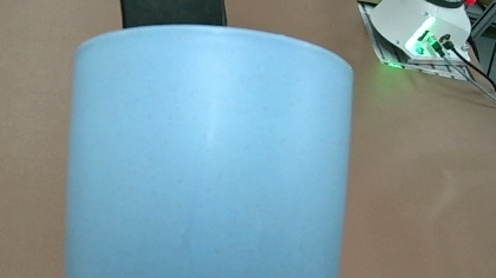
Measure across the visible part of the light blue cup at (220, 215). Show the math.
Actual span ~ 6.8 cm
Endpoints: (68, 209), (341, 221)
Apparent span = sqrt((341 - 68)**2 + (221 - 209)**2) = 273 px
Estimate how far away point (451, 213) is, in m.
0.682
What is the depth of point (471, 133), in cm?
82.2
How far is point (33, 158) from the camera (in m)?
0.539
